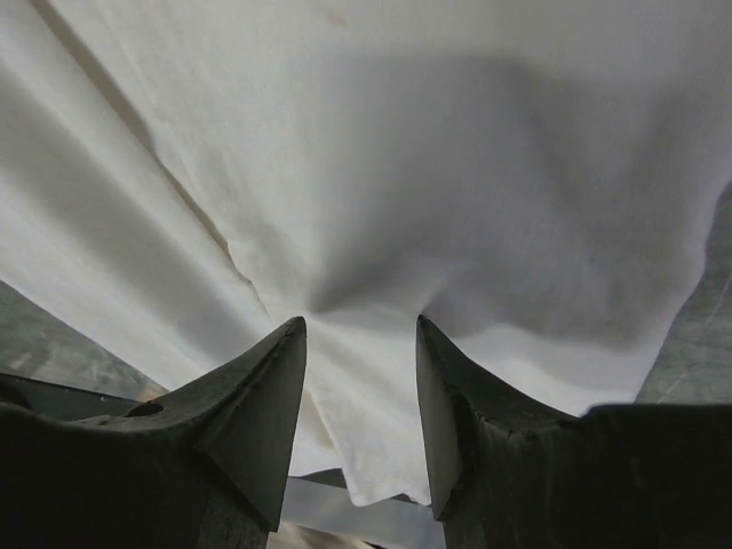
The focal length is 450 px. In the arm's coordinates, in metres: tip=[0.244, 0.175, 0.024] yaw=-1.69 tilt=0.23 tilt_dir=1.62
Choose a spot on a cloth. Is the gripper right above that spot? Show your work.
Cloth: pixel (499, 168)
Where the gripper would land: (362, 317)
Error right in the image ≈ 0.032 m
Error up in the image ≈ 0.065 m
Image right, in the arm's axes = (cos(yaw), sin(yaw)) = (cos(-1.69), sin(-1.69)) = (-0.119, -0.993)
Image up, in the arm's axes = (-sin(yaw), cos(yaw)) = (0.993, -0.119)
Move = error right · image right + error up · image up = 0.032 · (-0.119, -0.993) + 0.065 · (0.993, -0.119) = (0.061, -0.040) m
Goal = tip + move = (0.244, 0.175) + (0.061, -0.040) = (0.305, 0.135) m
Length of the move = √(0.061² + (-0.040)²) = 0.073 m
Lined up (within 0.02 m)? 0.073 ≥ 0.02, so no
